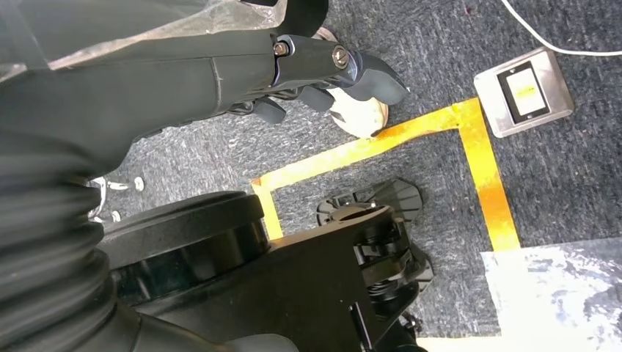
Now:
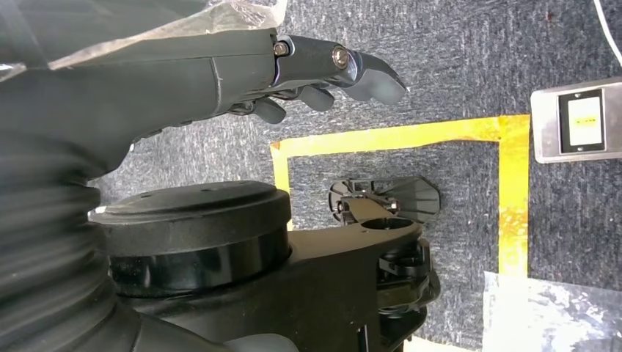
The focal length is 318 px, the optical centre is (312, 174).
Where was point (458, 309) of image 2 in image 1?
[467, 297]
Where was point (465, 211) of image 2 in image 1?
[446, 199]
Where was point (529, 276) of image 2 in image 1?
[522, 246]
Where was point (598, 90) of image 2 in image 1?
[528, 62]
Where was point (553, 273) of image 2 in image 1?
[543, 238]
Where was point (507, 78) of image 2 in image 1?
[448, 71]
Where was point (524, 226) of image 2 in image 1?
[504, 200]
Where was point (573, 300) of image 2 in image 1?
[568, 258]
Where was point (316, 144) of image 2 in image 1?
[294, 172]
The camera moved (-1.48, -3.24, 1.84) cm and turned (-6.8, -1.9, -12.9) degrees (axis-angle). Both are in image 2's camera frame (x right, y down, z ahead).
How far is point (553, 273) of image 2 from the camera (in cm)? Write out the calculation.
Match in image 1: (543, 238)
Lens distortion: small
With the camera's turn undone = (543, 238) rotated by (6.8, 1.9, 12.9) degrees = (537, 251)
Parallax in y = 251 - 273 = -22 px
Pixels from centre = 251 - 174 = 77 px
Depth = (focal length * move down - pixels from centre * move ahead) / parallax = (318 * (-3.24) - 77 * 1.84) / (-22) = (-1030.32 - 141.68) / (-22) = -1172 / (-22) = 53.3 cm
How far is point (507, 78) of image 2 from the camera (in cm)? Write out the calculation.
Match in image 1: (448, 71)
Lens distortion: small
With the camera's turn undone = (448, 71) rotated by (6.8, 1.9, 12.9) degrees = (492, 63)
Parallax in x = 492 - 507 = -15 px
Pixels from centre = 492 - 312 = 180 px
Depth = (focal length * move right - pixels from centre * move ahead) / parallax = (318 * (-1.48) - 180 * 1.84) / (-15) = (-470.64 - 331.2) / (-15) = -801.84 / (-15) = 53.5 cm
